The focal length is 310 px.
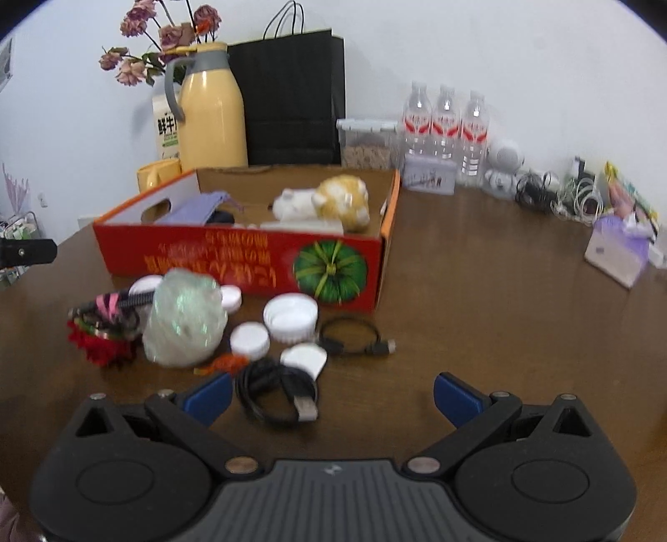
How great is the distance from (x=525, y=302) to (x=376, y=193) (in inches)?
9.71

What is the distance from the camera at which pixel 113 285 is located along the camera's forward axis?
29.7cm

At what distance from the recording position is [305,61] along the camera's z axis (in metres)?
0.477

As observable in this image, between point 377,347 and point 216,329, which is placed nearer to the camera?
point 216,329

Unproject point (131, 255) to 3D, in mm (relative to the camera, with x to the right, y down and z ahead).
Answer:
(-218, -49, 280)

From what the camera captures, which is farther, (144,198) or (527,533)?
(144,198)

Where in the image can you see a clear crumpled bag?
[183,316]

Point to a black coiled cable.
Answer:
[274,392]

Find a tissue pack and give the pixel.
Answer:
(616,249)

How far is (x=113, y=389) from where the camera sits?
7.27 inches

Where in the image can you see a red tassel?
(97, 343)

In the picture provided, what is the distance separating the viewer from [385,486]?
0.164 feet

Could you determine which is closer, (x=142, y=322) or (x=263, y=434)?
(x=263, y=434)

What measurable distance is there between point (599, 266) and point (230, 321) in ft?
1.643

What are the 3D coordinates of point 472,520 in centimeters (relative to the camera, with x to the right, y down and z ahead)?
(2.3, 3.7, 3.9)

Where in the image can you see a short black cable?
(354, 340)

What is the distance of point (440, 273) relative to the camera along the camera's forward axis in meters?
0.314

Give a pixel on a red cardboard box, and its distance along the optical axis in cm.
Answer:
[234,259], 25.2 cm

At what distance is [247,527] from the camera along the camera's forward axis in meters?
0.038

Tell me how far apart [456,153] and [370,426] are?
1.981ft

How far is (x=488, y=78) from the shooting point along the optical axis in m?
0.486

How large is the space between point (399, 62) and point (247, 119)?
0.363 m

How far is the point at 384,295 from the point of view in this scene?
282 millimetres
